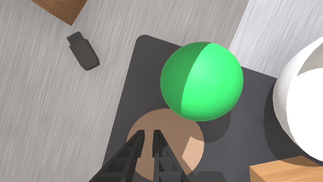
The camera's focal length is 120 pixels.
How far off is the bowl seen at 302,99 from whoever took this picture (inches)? 5.8 inches
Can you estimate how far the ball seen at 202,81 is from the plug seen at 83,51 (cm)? 11.9 centimeters
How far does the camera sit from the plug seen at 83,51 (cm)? 12.4 centimeters
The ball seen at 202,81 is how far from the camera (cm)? 7.6 centimeters
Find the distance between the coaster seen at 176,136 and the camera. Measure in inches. 5.7 inches
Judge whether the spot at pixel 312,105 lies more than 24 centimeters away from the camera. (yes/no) no
